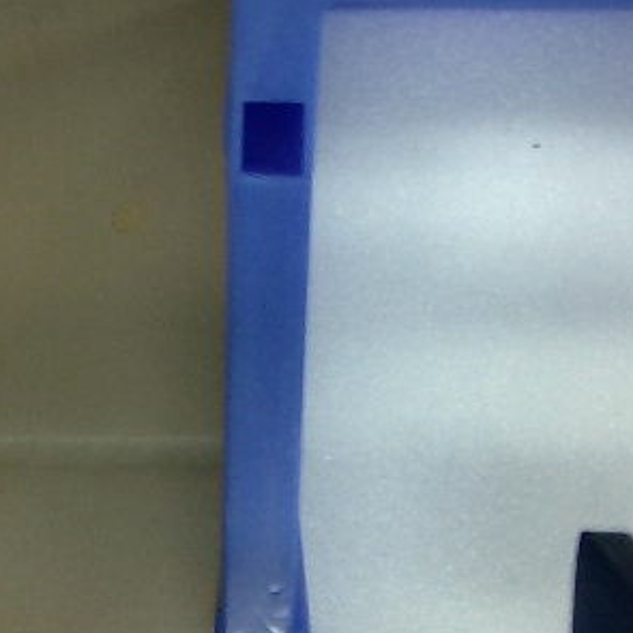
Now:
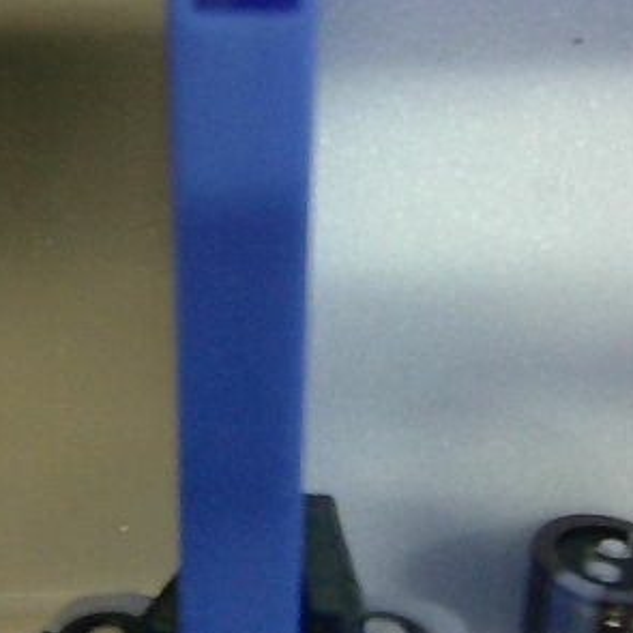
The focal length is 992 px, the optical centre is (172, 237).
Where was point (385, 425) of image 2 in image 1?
out of view
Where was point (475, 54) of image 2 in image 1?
out of view
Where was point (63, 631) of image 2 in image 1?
on the gripper
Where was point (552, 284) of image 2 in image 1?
out of view
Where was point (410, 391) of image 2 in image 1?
out of view
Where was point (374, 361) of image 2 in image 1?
out of view
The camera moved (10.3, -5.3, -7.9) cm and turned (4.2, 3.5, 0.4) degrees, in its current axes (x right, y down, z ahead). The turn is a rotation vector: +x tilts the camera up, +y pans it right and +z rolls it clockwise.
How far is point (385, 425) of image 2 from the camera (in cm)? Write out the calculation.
In image 1: out of view, so can't triangulate
Depth by eye ≈ 35.1 cm
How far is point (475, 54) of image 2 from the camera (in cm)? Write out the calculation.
In image 1: out of view, so can't triangulate
Depth by eye ≈ 32.3 cm
